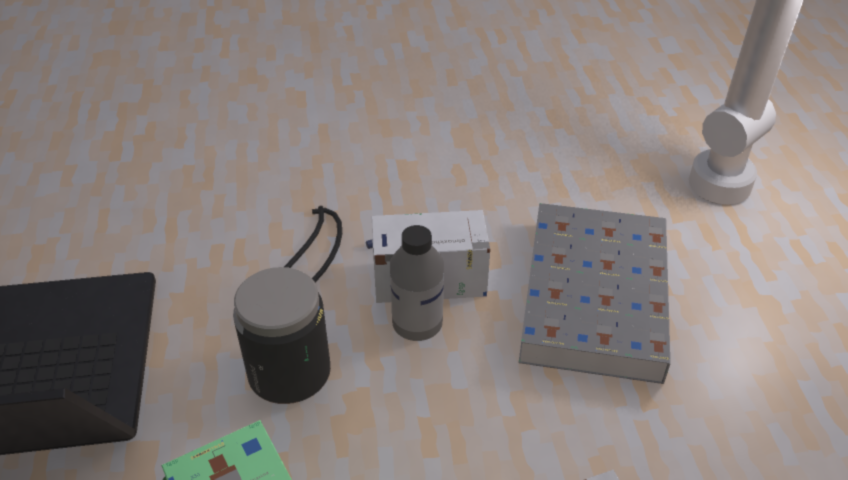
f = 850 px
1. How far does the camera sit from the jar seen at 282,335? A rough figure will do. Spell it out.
Seven hundred eighty millimetres
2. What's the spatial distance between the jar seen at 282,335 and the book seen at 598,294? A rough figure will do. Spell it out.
Three hundred forty-five millimetres
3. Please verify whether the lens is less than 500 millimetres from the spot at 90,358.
No
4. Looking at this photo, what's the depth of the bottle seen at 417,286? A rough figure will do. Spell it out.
Eight hundred fifty-three millimetres
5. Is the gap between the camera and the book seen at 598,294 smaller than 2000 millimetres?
Yes
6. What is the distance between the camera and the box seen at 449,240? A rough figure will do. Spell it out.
Nine hundred fifteen millimetres
